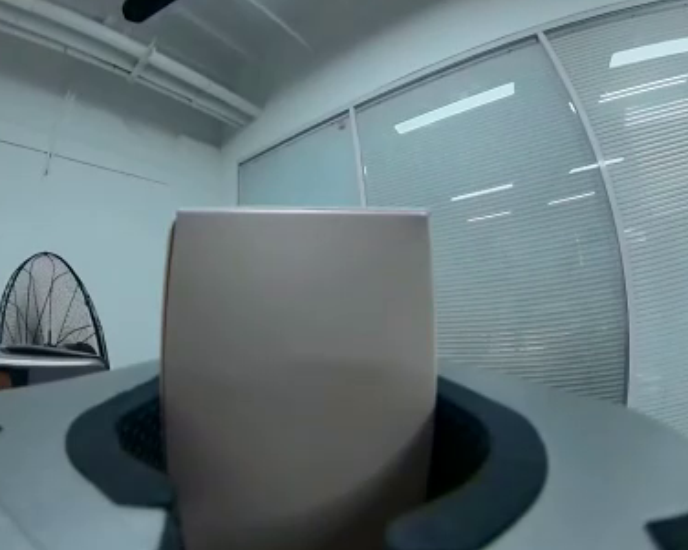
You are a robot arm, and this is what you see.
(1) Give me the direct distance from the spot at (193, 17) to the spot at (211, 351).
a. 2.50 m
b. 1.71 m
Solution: a
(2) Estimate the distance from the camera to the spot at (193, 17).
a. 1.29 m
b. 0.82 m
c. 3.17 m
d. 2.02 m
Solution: a
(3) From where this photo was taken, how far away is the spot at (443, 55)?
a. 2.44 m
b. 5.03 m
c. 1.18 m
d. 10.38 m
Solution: c
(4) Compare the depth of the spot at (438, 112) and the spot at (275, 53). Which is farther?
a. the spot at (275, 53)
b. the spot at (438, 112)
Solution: a
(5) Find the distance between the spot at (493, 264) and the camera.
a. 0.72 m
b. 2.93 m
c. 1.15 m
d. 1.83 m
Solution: c
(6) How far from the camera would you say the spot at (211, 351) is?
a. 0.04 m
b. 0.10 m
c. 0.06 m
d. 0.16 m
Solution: c
